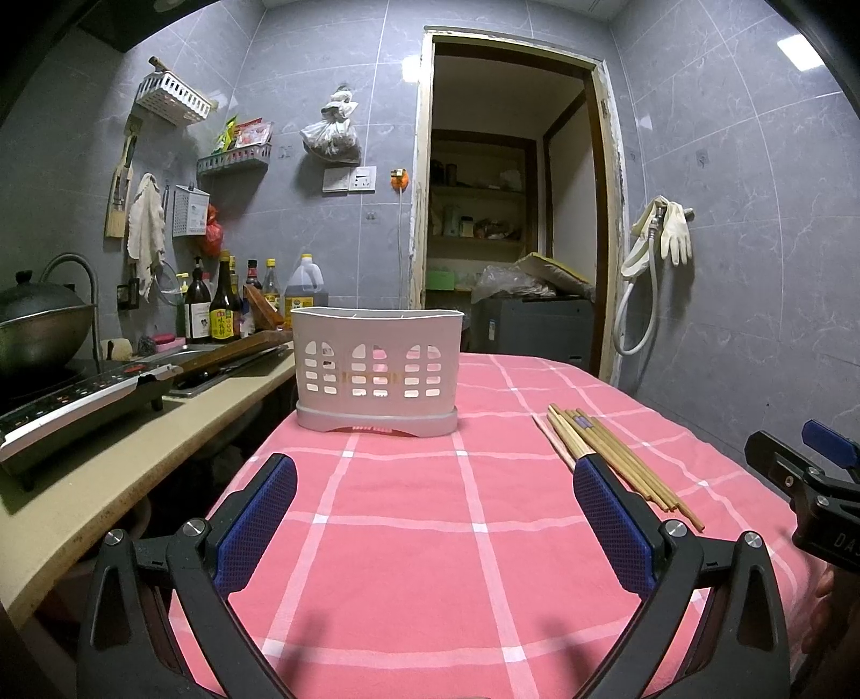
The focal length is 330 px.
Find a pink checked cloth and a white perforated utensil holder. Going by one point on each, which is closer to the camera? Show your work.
Pink checked cloth: at (440, 566), depth ≈ 16.3 cm
White perforated utensil holder: at (383, 370), depth ≈ 32.6 cm
Depths: 16.3 < 32.6
Answer: pink checked cloth
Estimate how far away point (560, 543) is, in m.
0.178
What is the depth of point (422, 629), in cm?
11.8
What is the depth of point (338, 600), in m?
0.130
